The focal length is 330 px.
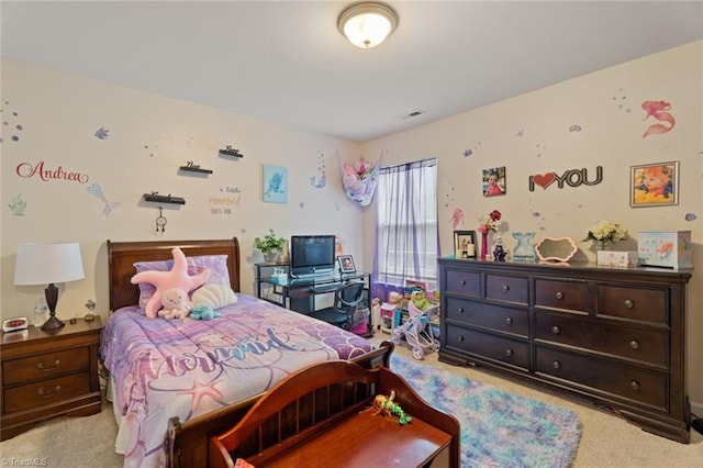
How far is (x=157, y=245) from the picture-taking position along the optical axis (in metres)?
2.94

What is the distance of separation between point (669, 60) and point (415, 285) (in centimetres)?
286

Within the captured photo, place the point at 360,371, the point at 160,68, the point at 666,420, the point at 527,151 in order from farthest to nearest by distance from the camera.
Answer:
the point at 527,151
the point at 160,68
the point at 666,420
the point at 360,371

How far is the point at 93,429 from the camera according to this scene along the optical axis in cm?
211

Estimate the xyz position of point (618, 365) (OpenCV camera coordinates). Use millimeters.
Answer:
(1795, 881, 2197)

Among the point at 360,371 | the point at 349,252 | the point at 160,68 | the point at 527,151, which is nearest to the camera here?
the point at 360,371

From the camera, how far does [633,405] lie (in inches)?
84.0

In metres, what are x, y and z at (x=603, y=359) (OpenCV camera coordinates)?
(1.74, 0.87, 2.26)

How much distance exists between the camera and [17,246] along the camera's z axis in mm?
2365

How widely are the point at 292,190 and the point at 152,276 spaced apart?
182cm

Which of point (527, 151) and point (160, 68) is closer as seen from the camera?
point (160, 68)

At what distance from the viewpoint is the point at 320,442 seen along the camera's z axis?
1.41 metres

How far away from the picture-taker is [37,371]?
2.15 meters

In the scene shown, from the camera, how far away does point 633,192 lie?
2473 millimetres

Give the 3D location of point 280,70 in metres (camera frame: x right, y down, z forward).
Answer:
(-0.55, -1.26, 2.53)

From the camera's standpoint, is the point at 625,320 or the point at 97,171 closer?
the point at 625,320

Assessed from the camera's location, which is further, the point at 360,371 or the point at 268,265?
the point at 268,265

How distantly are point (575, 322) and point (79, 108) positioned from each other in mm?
4143

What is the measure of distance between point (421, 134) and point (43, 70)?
3.45 m

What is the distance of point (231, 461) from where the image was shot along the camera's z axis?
1.09 metres

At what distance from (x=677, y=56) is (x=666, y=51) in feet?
0.26

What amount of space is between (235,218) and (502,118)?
2871 millimetres

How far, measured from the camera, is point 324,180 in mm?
4227
